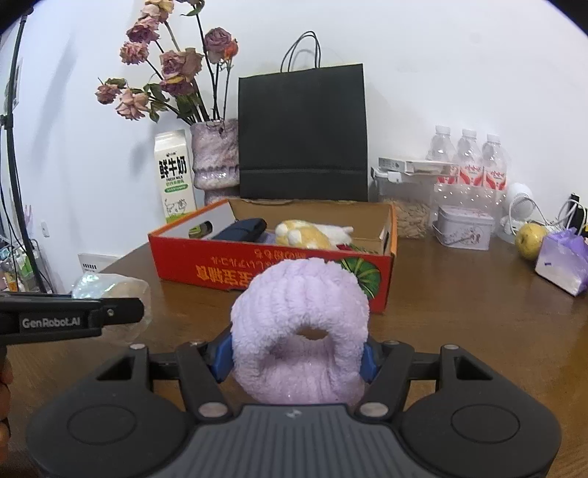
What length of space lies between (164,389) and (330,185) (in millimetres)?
420

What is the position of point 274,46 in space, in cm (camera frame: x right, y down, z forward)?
(-4.8, -50.3, 47.9)

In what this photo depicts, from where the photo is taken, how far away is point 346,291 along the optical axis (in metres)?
0.112

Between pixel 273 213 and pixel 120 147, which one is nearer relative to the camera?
pixel 273 213

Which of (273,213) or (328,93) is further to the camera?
(273,213)

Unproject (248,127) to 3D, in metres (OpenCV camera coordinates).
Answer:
(-0.092, -0.270, 0.481)

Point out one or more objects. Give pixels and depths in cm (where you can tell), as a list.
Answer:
- small tin (463, 228): 42.1 cm
- fluffy lilac scrunchie (300, 331)
- lilac packet (560, 261)
- yellow-green pear (529, 241): 35.1 cm

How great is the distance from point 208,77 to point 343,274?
0.652 m

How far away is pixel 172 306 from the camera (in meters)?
0.314

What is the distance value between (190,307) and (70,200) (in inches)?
42.41

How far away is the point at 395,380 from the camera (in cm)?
6.9

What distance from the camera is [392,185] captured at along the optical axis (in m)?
0.448

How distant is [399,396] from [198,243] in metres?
0.302

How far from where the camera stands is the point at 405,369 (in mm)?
74

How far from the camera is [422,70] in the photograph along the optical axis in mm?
424

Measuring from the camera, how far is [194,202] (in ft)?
1.809

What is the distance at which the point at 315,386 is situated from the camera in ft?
0.380
